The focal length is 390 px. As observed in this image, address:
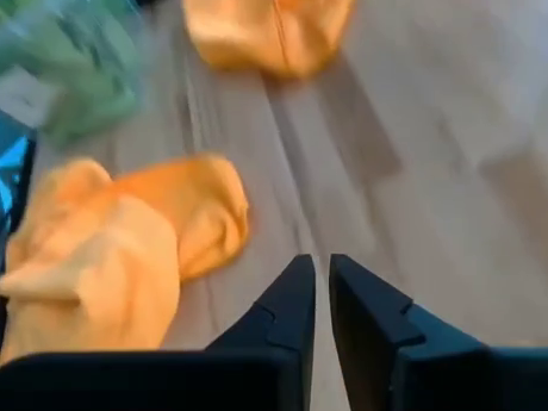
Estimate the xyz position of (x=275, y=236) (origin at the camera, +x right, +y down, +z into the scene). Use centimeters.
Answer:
(0.2, 2.5, 31.4)

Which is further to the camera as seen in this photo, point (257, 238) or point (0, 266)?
point (0, 266)

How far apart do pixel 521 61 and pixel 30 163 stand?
0.56m

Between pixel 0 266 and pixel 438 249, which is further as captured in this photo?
pixel 0 266

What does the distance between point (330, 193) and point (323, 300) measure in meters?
0.09

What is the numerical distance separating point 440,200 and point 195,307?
204mm

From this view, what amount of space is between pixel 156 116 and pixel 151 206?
0.14 metres

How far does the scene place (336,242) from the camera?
0.954 feet

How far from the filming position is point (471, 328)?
0.23 meters

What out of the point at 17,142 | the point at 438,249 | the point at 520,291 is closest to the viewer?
the point at 520,291

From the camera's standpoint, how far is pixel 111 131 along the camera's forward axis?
1.553ft

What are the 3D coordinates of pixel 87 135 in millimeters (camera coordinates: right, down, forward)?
(-226, -85, 477)

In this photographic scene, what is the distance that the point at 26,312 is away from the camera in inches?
12.03

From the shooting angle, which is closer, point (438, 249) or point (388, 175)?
point (438, 249)

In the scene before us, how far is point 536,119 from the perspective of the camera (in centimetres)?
27.5

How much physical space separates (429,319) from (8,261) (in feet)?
1.41

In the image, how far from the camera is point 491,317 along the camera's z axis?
0.23 metres

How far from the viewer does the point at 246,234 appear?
0.32m

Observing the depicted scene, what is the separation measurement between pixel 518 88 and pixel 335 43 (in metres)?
0.17

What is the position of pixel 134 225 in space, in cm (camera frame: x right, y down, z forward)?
(-11.8, 1.7, 33.1)

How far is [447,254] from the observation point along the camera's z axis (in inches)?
10.06

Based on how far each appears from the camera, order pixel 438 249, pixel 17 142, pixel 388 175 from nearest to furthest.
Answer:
pixel 438 249 → pixel 388 175 → pixel 17 142

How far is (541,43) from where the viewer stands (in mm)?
303
